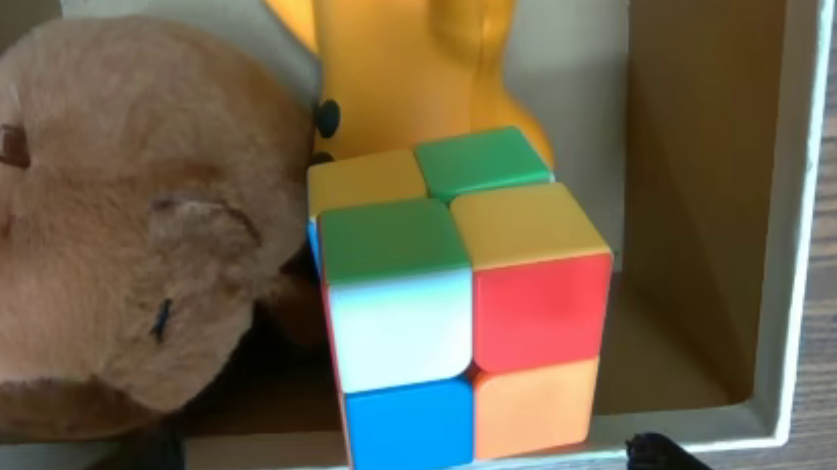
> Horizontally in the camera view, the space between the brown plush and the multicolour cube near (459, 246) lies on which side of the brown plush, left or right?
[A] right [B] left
A
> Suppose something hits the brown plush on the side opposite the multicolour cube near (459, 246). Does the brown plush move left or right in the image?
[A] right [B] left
A
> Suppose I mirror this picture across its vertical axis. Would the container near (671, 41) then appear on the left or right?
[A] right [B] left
B
